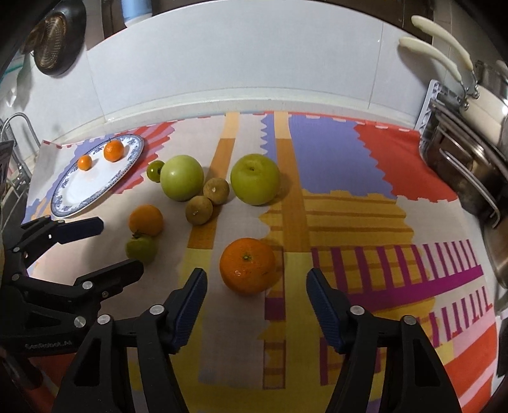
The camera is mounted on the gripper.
[request] How far should the jaws open to grab the orange at pixel (247, 261)?
[reply] 4.0 cm
[request] Taking depth into account, what's the distance between the brownish-yellow round fruit at pixel (200, 208) and the orange at pixel (247, 261)?
[reply] 7.5 cm
[request] distance camera the brownish-yellow round fruit at pixel (200, 208)
[reply] 17.3 cm
